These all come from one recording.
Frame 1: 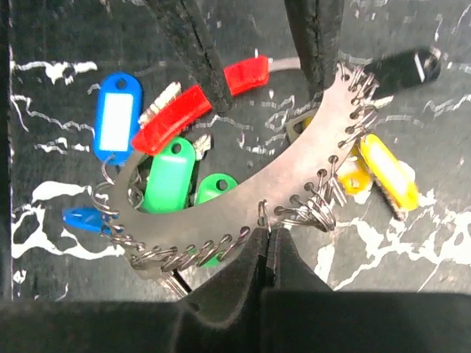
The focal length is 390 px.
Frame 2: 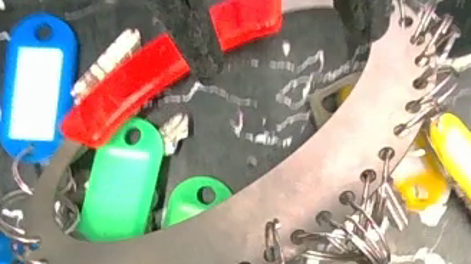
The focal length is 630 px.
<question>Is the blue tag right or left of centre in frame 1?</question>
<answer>left</answer>
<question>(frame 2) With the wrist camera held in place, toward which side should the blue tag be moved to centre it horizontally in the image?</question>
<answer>right</answer>
